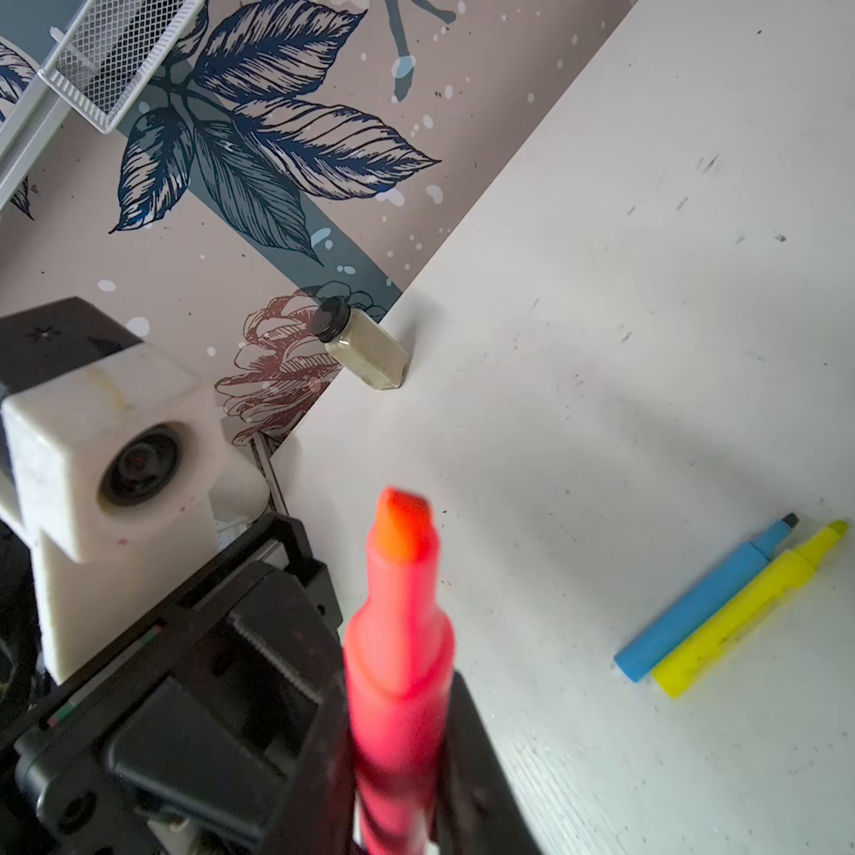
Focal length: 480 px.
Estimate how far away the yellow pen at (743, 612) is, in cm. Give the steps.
Real size ≈ 11.9 cm
Opposite edges: (661, 686), (846, 521)
Apparent size = √((846 − 661)² + (686 − 521)²) = 248 px
Depth = focal length × real size / apparent size = 480 × 11.9 / 248 = 23.0 cm
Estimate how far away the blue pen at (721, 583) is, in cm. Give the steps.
Real size ≈ 11.8 cm
Opposite edges: (623, 671), (797, 516)
Apparent size = √((797 − 623)² + (671 − 516)²) = 233 px
Depth = focal length × real size / apparent size = 480 × 11.8 / 233 = 24.3 cm
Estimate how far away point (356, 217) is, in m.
0.593
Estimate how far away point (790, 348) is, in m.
0.291
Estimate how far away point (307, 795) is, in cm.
6.5
